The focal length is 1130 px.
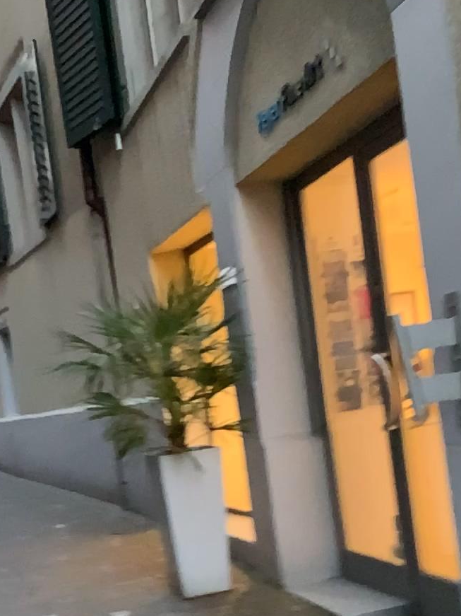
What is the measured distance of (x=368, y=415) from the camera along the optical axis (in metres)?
4.77

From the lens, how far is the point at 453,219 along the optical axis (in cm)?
334

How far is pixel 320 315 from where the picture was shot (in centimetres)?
493

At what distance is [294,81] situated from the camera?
4.53 meters

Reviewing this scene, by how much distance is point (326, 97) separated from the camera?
414 cm

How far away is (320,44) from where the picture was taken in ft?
14.0
